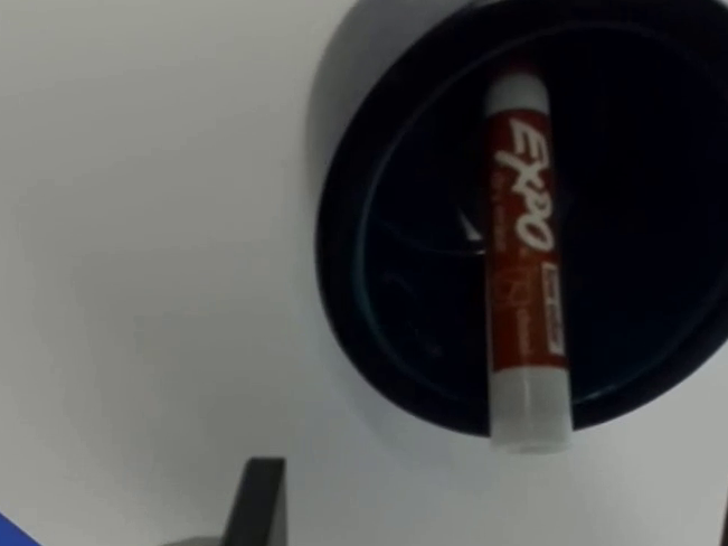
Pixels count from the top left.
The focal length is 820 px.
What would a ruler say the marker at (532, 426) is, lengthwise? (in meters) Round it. 0.09 meters
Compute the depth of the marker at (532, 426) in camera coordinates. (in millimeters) 178 millimeters
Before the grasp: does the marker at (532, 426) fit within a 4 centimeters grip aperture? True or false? true
